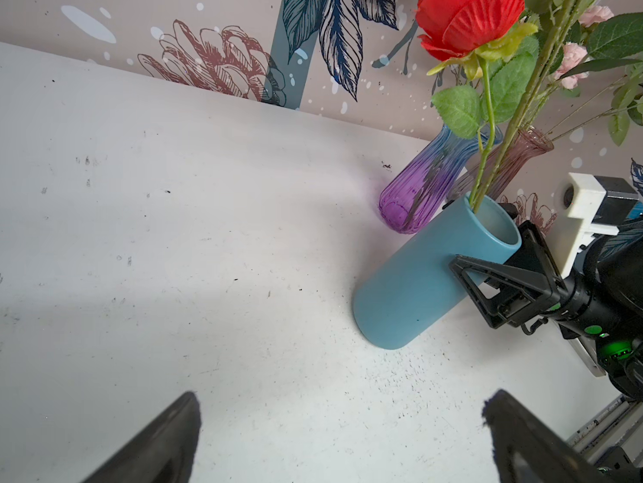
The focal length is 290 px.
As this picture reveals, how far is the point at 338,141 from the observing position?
663mm

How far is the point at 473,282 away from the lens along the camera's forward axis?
0.272 meters

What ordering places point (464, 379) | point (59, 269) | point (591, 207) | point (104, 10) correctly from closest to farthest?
point (591, 207)
point (59, 269)
point (464, 379)
point (104, 10)

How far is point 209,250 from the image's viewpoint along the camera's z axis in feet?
1.276

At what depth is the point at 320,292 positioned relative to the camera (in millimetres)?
414

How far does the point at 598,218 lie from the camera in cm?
22.8

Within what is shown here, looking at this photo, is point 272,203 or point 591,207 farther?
point 272,203

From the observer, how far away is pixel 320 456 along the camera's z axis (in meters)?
0.303

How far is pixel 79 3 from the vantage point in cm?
45.9

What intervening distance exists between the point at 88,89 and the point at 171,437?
56.0 cm

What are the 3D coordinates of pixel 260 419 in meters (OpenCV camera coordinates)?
(-0.060, 0.169, 0.303)

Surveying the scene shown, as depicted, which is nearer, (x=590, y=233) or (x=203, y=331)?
(x=590, y=233)

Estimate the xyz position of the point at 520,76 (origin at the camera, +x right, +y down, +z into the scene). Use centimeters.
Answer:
(16.6, -12.9, 23.0)

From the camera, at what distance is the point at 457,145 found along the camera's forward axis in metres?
0.432

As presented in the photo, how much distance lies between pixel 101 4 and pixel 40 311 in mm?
440

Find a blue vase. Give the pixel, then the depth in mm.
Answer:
(410,294), 326 mm

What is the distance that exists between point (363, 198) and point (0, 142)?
504 millimetres

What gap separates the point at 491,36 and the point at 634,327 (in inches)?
11.66
